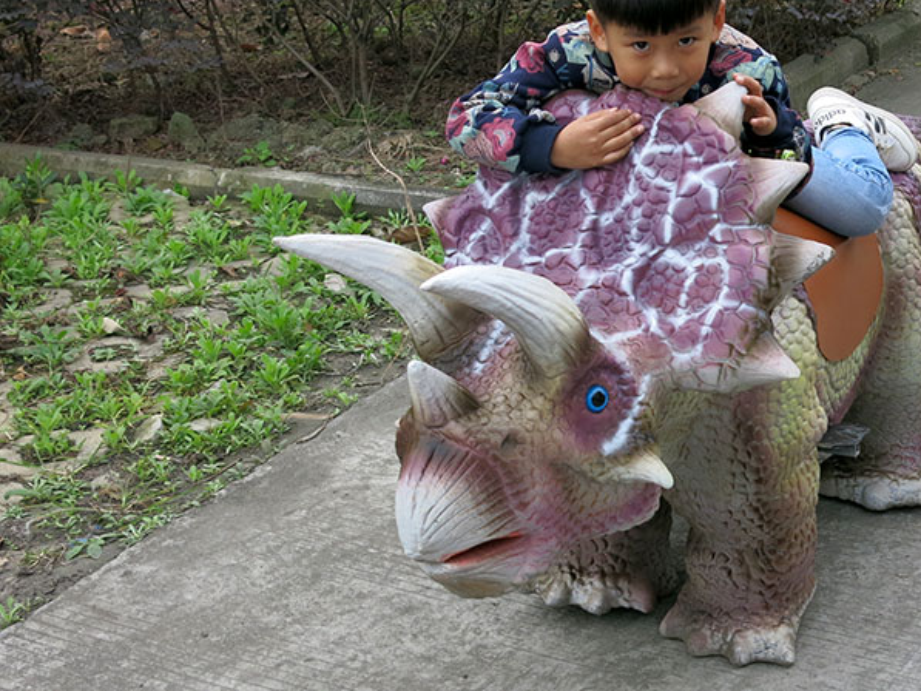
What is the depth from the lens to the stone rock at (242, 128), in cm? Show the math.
Edge pixels: (211, 135), (281, 128)
Actual size across the view ≈ 30.0 cm
Size in pixels = √((281 - 211)² + (135 - 128)²) = 70 px
Focal length ≈ 1430 px
Distance = focal length · actual size / size in pixels = 1430 · 30.0 / 70 = 612.9 cm
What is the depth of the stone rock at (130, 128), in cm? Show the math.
Edge pixels: (108, 132), (158, 123)
Actual size across the view ≈ 22.0 cm
Size in pixels = √((158 - 108)² + (132 - 123)²) = 51 px
Distance = focal length · actual size / size in pixels = 1430 · 22.0 / 51 = 616.9 cm
